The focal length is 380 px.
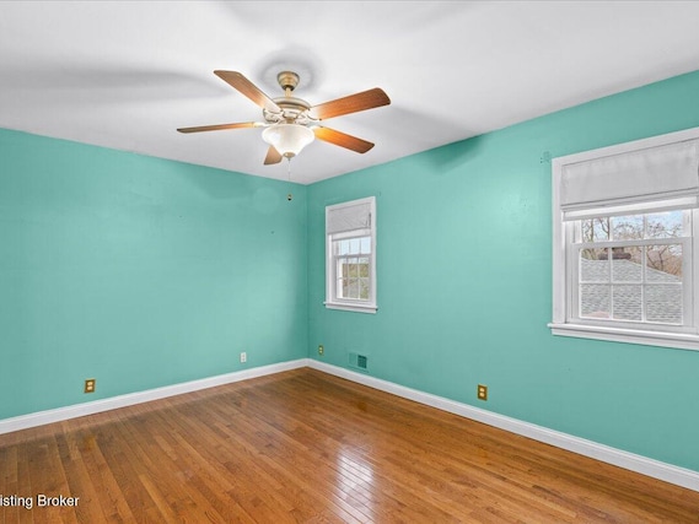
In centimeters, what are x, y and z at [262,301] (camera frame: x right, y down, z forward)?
(-112, 50, 482)

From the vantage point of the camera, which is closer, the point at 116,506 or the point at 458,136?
the point at 116,506

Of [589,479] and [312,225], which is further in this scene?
[312,225]

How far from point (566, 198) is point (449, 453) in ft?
6.91

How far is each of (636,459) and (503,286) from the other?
145 centimetres

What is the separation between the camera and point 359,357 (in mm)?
4579

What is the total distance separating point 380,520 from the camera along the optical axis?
2.09 metres

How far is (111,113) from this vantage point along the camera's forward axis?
2867 mm

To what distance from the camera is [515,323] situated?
3252 mm

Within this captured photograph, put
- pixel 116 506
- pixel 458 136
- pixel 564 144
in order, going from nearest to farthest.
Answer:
pixel 116 506, pixel 564 144, pixel 458 136

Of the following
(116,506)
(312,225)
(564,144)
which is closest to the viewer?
(116,506)

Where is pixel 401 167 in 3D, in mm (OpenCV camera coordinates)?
(553, -1028, 4172)

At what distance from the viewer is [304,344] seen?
526cm

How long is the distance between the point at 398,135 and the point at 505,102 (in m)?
0.95

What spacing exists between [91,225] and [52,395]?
62.3 inches

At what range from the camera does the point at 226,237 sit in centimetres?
452

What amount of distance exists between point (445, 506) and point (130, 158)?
4.03m

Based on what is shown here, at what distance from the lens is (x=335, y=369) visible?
4.83m

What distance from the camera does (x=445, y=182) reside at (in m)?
3.78

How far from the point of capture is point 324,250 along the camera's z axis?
16.7 feet

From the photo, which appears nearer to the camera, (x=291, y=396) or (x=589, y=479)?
(x=589, y=479)

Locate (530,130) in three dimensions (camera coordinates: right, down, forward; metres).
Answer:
(1.47, -1.07, 3.17)

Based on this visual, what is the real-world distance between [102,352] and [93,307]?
0.45 m
